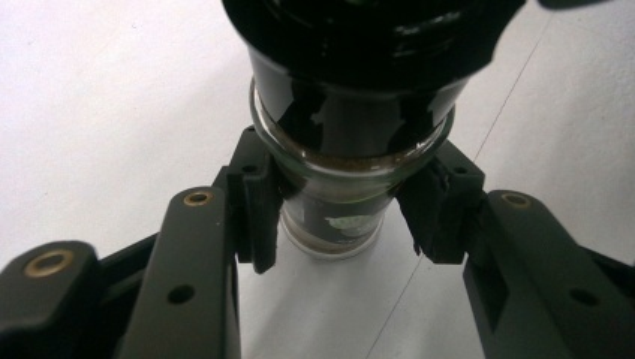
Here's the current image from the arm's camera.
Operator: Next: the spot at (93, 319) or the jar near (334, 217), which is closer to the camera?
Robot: The spot at (93, 319), by the look of it.
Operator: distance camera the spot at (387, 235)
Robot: 134 mm or so.
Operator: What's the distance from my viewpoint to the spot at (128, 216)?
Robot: About 136 mm from the camera.
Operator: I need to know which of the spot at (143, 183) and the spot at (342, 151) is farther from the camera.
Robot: Looks like the spot at (143, 183).
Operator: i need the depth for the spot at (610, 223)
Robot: I'd say 137 mm.
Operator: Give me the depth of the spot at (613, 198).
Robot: The camera is 142 mm from the spot at (613, 198).
